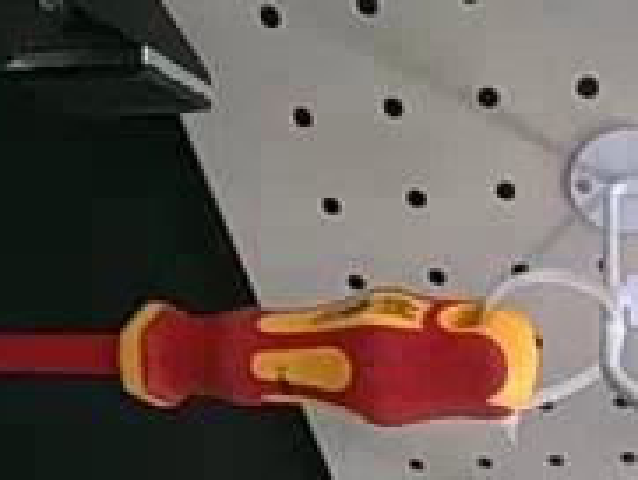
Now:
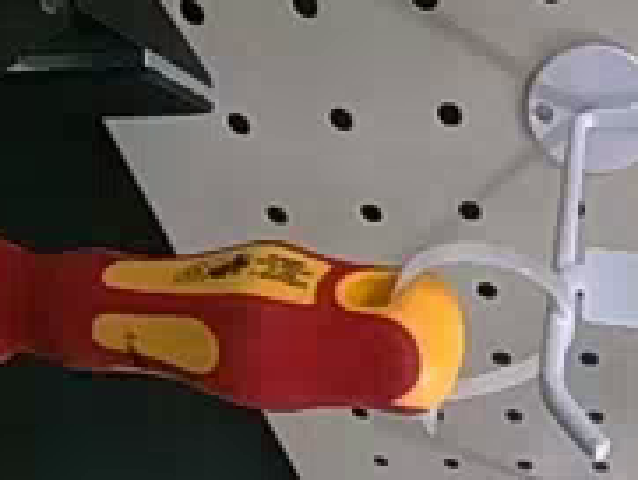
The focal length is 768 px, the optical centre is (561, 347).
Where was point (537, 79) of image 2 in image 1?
[577, 158]
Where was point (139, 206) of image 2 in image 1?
[234, 283]
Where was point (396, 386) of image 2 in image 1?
[489, 386]
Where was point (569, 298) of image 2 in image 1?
[619, 309]
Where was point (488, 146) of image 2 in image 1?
[537, 215]
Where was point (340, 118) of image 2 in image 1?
[415, 197]
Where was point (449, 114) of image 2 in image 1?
[505, 190]
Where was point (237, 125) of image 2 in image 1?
[330, 206]
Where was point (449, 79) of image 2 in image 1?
[505, 162]
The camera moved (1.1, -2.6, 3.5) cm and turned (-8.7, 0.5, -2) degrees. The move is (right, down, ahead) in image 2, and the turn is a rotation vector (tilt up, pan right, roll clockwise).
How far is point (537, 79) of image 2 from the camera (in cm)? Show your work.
Match in image 1: (577, 158)
Lens distortion: small
Without the rotation = (577, 158) rotated by (8.7, -0.5, 2) degrees = (580, 29)
Shift in y = 29 - 79 = -50 px
Pixels from centre = 29 - 347 = -318 px
Depth = (focal length * move down - pixels from centre * move ahead) / shift = (768 * (-2.6) - (-318) * 3.5) / (-50) = (-1996.8 - (-1113)) / (-50) = -883.8 / (-50) = 17.7 cm
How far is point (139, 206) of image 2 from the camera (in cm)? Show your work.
Match in image 1: (234, 283)
Lens distortion: small
Without the rotation = (234, 283) rotated by (8.7, -0.5, 2) degrees = (222, 151)
Shift in x = 222 - 139 = 83 px
Pixels from centre = 222 - 561 = -339 px
Depth = (focal length * move right - pixels from centre * move ahead) / shift = (768 * 1.1 - (-339) * 3.5) / 83 = (844.8 - (-1186.5)) / 83 = 2031.3 / 83 = 24.5 cm
